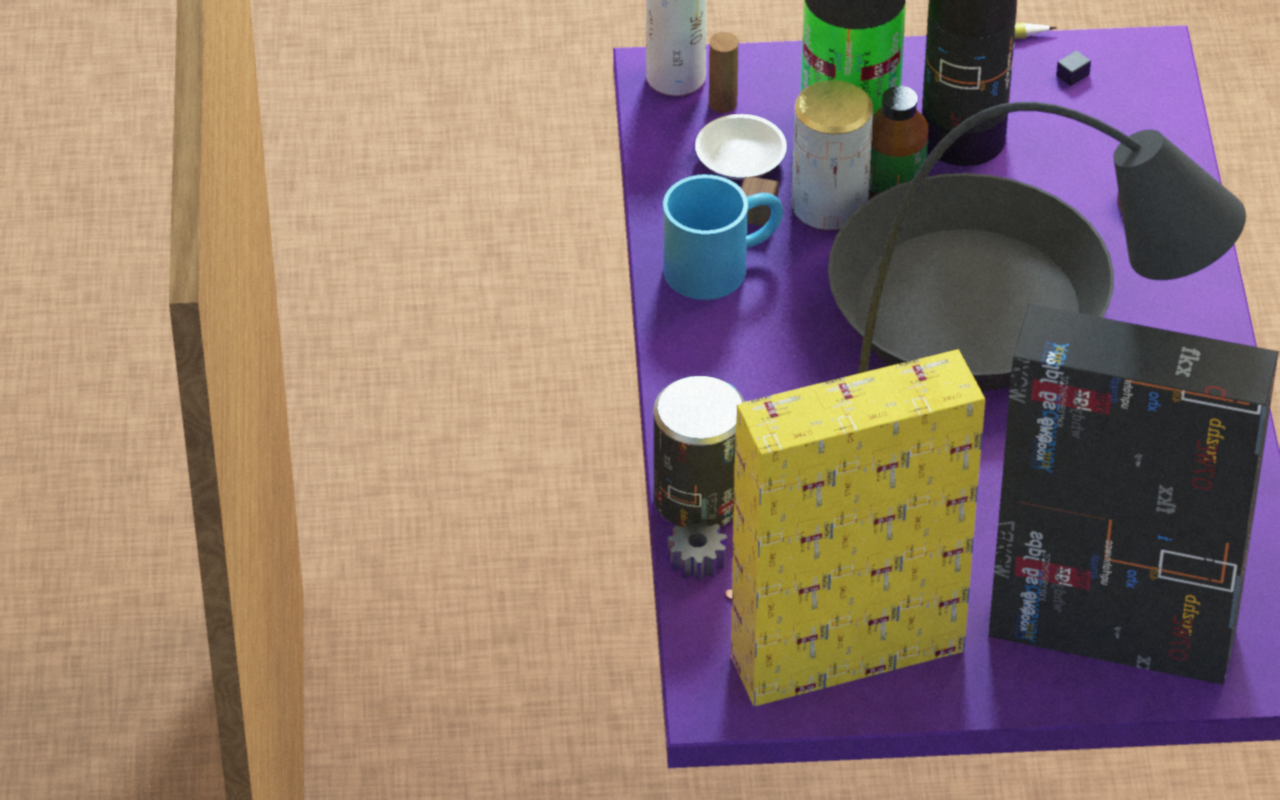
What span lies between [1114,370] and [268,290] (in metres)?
1.043

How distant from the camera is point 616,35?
498.2cm

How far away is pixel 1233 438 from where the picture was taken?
3152mm

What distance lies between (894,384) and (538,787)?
115.4 centimetres

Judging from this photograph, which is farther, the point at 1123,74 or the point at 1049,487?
the point at 1123,74

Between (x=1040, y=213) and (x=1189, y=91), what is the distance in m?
0.239

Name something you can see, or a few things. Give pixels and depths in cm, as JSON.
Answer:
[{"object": "gear", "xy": [697, 549], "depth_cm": 341.8}, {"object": "pan", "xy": [967, 269], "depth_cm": 366.2}]

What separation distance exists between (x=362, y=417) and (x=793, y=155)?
101.6cm

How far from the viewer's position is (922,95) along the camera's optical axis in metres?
3.747

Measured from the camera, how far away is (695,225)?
3672 mm

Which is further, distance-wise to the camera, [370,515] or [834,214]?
[370,515]

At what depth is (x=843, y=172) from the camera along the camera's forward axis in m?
3.646

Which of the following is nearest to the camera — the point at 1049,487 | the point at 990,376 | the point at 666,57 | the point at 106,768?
the point at 1049,487

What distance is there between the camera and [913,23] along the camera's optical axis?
499.6cm

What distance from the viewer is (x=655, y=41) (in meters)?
3.776

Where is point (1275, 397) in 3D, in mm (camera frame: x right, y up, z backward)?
(678, 3, -4582)

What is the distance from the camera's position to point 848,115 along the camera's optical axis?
362.1 centimetres

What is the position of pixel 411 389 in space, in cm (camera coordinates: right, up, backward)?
(-24.4, 1.1, -459.3)
